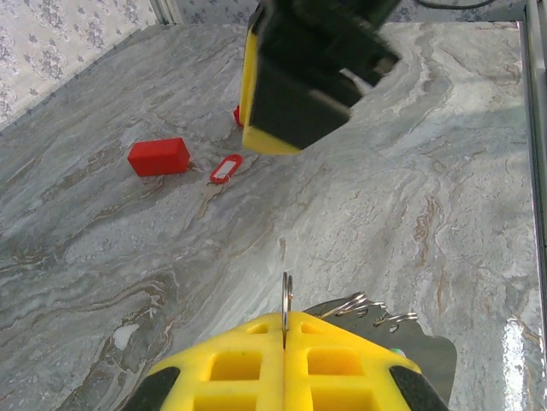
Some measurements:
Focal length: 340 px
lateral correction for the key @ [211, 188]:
left
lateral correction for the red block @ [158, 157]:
left
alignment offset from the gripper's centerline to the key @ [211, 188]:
left: 76mm and down: 69mm
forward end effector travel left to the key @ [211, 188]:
268mm
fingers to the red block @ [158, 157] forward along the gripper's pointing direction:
290mm
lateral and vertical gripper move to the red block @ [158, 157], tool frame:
left: 138mm and down: 41mm
